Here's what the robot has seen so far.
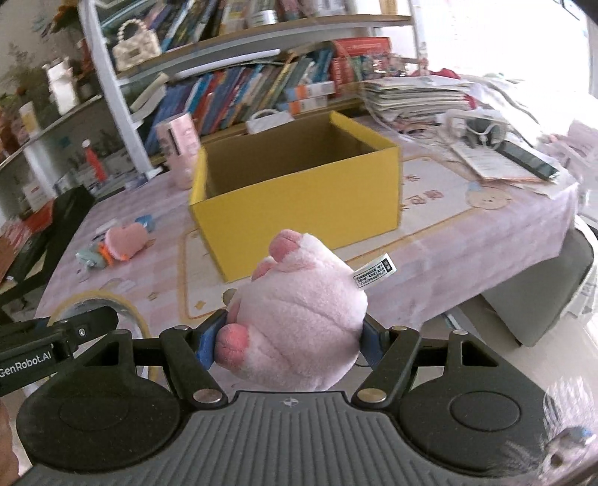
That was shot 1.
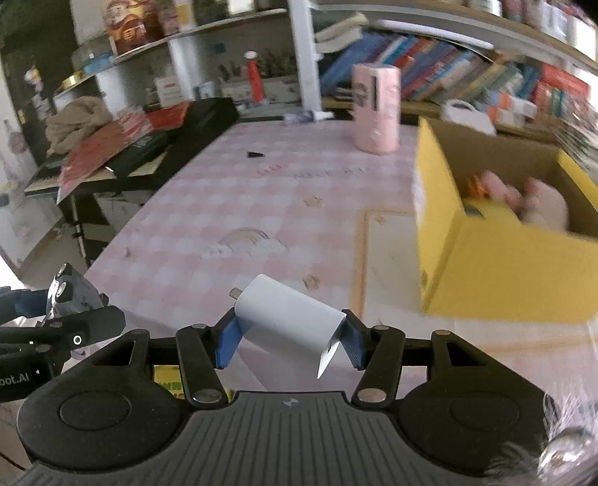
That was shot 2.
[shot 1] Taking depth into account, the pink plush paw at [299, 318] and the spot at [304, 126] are 16.7 inches apart.
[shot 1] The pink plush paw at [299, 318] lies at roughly 4.3 inches from the camera.
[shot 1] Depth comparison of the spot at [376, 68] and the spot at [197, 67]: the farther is the spot at [376, 68].
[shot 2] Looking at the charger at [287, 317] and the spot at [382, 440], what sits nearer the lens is the spot at [382, 440].
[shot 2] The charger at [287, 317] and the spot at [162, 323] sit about 8.4 inches from each other.
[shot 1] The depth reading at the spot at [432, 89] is 22.4 inches.
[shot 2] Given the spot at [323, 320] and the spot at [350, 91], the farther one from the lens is the spot at [350, 91].
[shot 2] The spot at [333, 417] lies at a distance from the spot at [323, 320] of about 2.5 inches.
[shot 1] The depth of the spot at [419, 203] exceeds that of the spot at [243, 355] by 11.6 inches.
